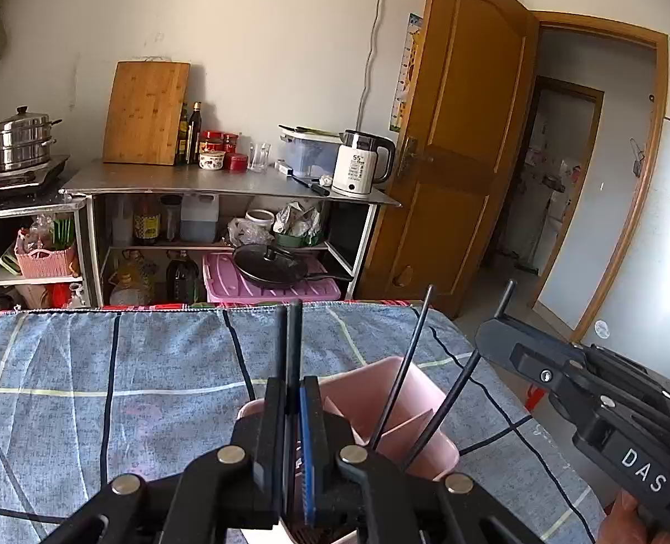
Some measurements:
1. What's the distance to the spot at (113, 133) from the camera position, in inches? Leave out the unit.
41.9
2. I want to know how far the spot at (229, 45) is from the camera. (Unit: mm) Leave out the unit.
1146
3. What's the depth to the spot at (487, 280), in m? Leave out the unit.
2.918
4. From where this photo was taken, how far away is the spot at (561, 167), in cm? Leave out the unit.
313.2
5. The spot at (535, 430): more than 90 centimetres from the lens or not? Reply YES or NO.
NO
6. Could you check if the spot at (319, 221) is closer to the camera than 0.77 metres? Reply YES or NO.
NO
